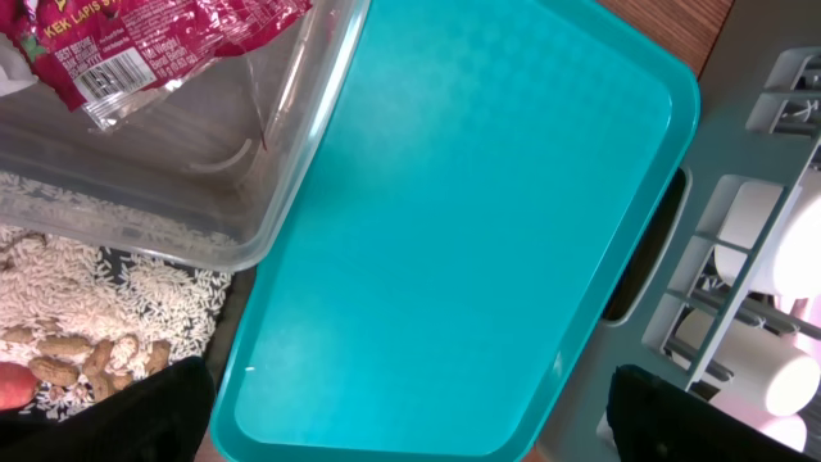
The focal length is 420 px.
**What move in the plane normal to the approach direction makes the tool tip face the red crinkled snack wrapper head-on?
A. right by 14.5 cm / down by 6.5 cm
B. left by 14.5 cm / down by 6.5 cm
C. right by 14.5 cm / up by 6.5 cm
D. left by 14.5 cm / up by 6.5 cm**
D. left by 14.5 cm / up by 6.5 cm

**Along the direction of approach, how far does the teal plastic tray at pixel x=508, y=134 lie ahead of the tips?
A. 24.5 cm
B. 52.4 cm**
A. 24.5 cm

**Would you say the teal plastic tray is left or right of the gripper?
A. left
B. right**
B. right

